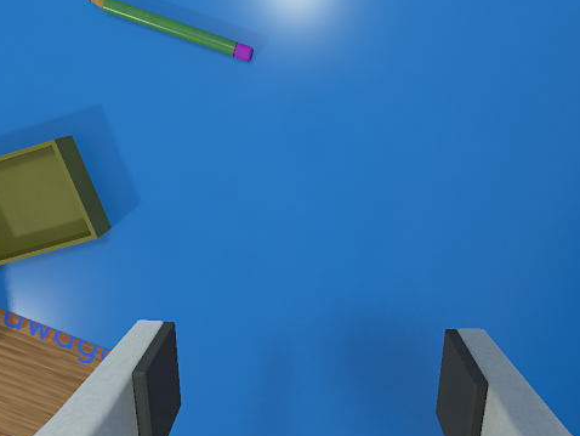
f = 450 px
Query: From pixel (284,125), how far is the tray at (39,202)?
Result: 0.189 m.
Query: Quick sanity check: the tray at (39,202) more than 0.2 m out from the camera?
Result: Yes.
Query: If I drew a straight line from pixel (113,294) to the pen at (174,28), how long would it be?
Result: 0.204 m.
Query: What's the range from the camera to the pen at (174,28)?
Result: 0.284 m.
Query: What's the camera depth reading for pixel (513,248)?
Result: 0.323 m.
